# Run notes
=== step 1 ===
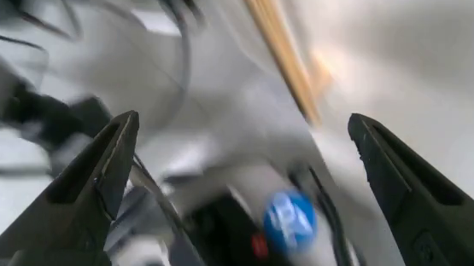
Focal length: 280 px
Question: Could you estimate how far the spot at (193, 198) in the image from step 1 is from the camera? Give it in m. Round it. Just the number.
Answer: 0.72

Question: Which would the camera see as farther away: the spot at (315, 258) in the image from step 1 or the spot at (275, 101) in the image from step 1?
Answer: spot at (275, 101) in the image from step 1

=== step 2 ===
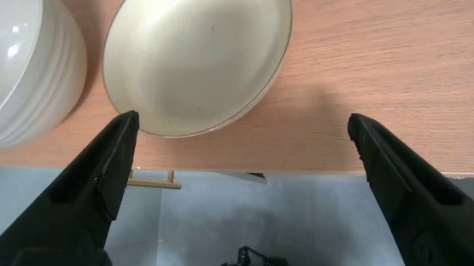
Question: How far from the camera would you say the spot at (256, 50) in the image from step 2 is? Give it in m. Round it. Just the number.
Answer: 0.19

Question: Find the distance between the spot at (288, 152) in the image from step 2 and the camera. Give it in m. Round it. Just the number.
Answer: 0.17

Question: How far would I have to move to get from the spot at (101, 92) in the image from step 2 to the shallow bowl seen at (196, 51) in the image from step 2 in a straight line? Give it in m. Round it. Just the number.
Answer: 0.09

